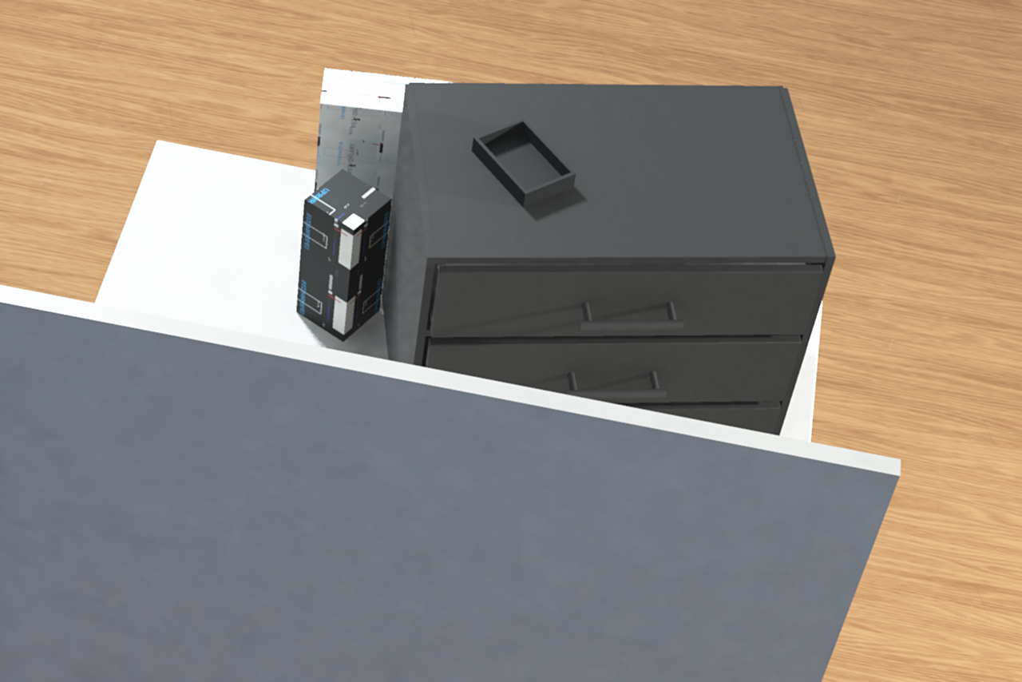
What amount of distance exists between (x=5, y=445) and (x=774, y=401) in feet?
2.910

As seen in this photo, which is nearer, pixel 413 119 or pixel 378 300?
pixel 413 119

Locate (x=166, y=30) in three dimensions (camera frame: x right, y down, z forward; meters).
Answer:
(-0.637, -0.573, 4.307)

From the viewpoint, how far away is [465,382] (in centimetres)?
215.7

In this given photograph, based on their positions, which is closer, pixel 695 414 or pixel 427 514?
pixel 427 514

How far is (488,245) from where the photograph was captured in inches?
96.98

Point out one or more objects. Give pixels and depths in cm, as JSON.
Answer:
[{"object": "box", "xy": [342, 254], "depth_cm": 271.5}]

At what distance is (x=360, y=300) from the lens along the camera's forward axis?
279.5cm

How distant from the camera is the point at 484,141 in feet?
8.377

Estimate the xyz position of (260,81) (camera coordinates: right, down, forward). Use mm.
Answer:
(-456, -473, 4245)

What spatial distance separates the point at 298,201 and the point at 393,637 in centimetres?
73.0

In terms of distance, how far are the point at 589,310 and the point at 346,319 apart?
1.329 feet

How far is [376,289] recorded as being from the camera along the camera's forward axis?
9.242 feet

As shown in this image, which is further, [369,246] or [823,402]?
[823,402]

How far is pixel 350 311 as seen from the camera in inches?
109.67

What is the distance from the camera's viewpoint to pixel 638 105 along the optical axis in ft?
8.662

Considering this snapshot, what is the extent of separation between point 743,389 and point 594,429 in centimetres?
52.1

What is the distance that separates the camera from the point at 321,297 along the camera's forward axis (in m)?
2.791
